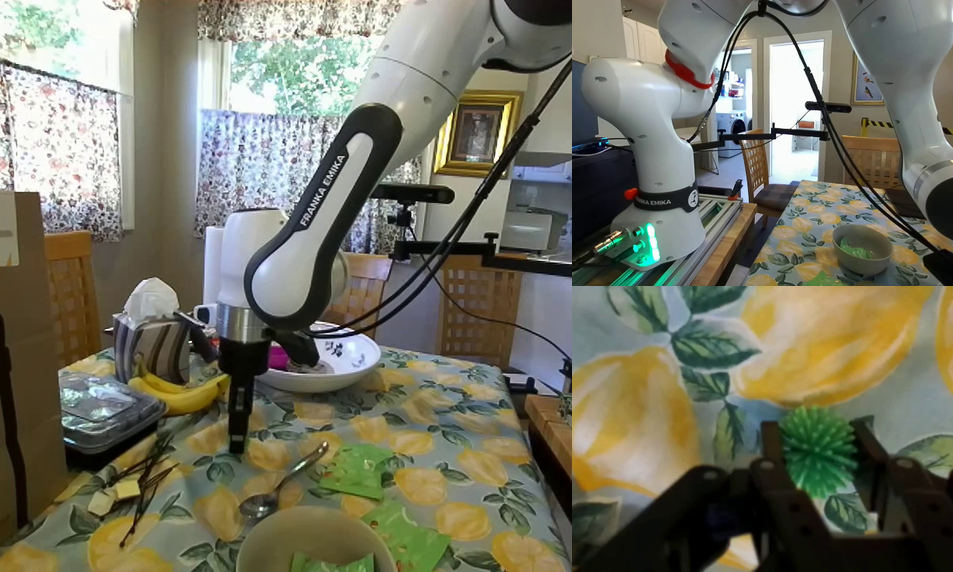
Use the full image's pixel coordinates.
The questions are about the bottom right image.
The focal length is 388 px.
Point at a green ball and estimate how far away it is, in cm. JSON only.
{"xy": [818, 452], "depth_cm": 15.4}
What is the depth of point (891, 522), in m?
0.116
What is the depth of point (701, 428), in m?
0.172
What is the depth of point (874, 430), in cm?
17.8
